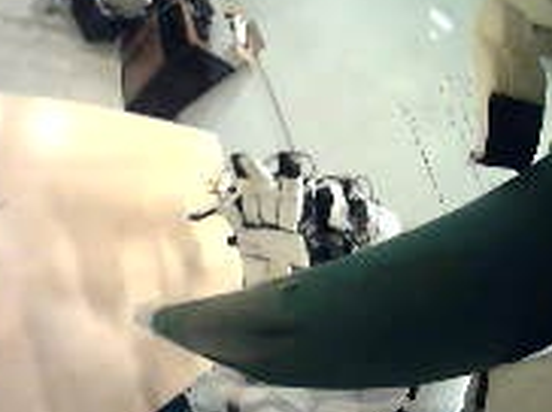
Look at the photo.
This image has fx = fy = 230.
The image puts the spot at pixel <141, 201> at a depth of twenty inches.
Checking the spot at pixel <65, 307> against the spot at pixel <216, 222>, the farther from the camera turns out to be the spot at pixel <216, 222>.
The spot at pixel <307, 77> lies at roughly forty-six inches from the camera.
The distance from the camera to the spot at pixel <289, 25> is forty-six inches.
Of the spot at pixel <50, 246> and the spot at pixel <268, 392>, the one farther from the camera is the spot at pixel <268, 392>.
